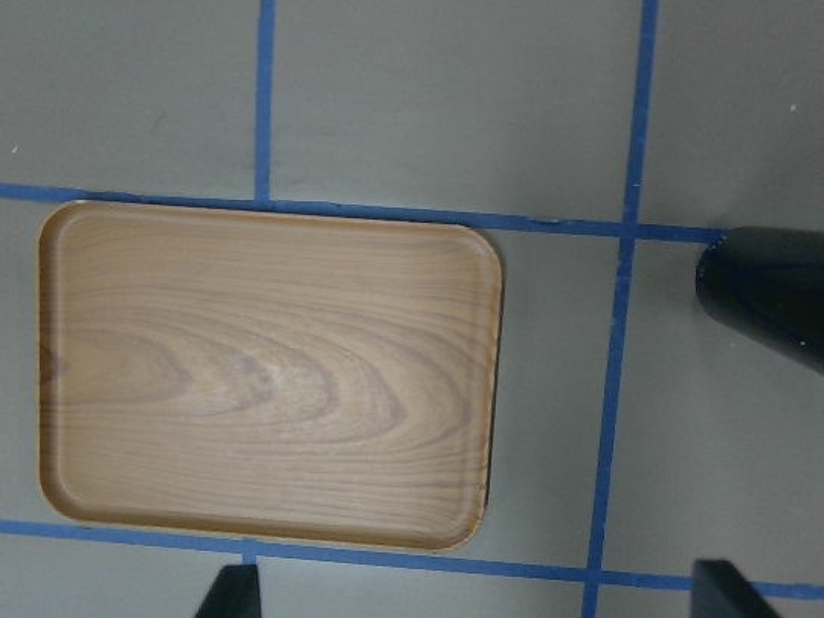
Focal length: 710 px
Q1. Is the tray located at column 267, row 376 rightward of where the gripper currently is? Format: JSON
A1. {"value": false}

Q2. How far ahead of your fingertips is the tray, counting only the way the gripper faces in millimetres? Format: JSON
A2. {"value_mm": 322}

